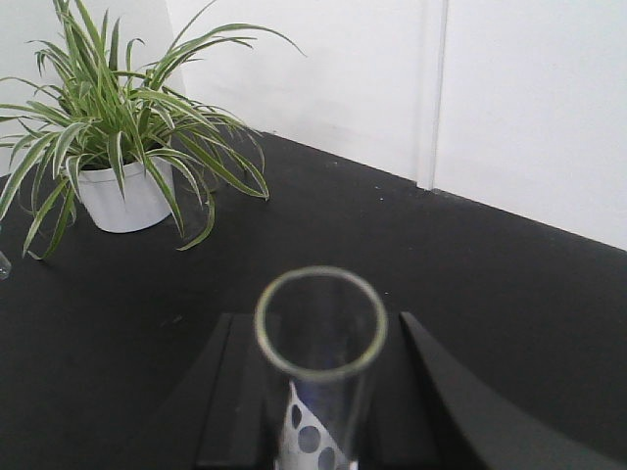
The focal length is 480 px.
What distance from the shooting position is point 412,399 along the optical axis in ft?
0.305

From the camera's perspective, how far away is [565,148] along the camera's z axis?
2.238 feet

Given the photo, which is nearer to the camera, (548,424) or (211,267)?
(548,424)

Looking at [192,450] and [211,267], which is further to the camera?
[211,267]

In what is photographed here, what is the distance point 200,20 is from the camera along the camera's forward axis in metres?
1.089

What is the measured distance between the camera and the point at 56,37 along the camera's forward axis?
3.240 feet

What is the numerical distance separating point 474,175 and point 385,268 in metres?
0.241

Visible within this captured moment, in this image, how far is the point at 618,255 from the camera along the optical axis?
0.685 meters

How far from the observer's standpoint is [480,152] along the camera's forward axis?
30.45 inches

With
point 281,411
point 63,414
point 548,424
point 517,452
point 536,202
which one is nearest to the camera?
point 517,452

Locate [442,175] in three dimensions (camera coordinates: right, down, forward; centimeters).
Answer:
(22.5, -7.6, 84.4)

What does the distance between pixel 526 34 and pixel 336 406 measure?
689 millimetres

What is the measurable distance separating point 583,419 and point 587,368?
6.9 cm

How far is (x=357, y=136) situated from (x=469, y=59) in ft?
0.905

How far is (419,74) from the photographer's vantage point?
2.570 feet

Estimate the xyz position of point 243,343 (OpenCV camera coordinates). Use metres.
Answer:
(-0.015, 0.027, 0.106)

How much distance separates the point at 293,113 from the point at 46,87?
0.507 metres

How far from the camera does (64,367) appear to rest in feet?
1.912

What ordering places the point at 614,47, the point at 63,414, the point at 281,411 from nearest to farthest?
1. the point at 281,411
2. the point at 63,414
3. the point at 614,47

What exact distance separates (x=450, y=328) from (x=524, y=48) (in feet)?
1.270

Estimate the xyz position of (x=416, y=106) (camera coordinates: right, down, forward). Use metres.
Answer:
(0.174, -0.190, 0.814)

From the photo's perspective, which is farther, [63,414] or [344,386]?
[63,414]

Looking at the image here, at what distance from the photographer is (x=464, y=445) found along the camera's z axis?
0.070 meters
